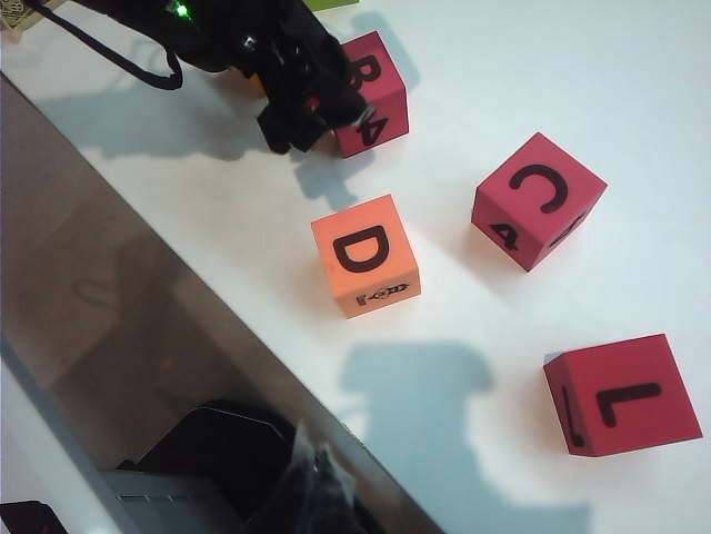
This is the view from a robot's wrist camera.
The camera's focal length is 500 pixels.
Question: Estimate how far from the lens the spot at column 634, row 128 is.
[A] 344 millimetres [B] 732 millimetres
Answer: A

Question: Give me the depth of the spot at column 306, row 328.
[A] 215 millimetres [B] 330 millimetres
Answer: B

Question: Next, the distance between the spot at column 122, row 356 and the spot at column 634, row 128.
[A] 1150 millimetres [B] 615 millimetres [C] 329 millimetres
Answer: A

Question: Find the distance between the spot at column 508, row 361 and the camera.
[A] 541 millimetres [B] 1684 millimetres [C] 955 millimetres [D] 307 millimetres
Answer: D

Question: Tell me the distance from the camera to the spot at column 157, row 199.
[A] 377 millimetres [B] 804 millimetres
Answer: A

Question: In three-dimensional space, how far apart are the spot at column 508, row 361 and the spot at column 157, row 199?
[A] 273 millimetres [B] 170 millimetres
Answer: A

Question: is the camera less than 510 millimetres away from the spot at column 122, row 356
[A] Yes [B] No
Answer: B

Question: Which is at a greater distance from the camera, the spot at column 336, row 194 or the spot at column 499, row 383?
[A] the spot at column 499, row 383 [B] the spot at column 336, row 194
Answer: B

